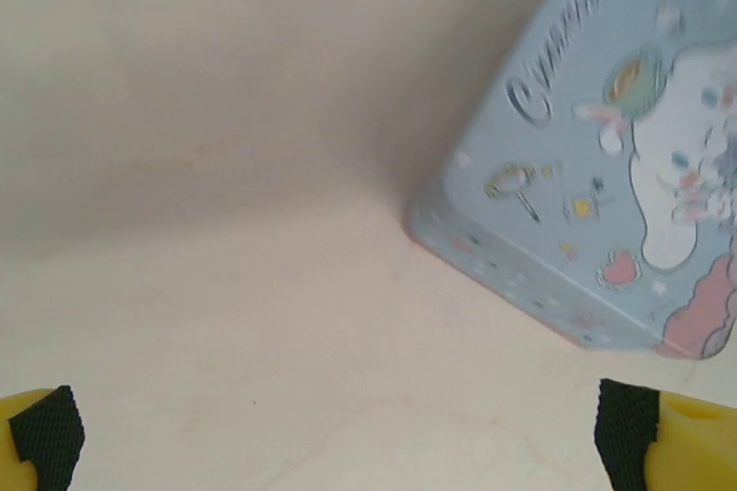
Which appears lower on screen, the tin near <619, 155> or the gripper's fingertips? The gripper's fingertips.
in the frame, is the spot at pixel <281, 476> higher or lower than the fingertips Lower.
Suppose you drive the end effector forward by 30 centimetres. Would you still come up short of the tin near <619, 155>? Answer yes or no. No.
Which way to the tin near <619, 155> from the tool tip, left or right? Right.
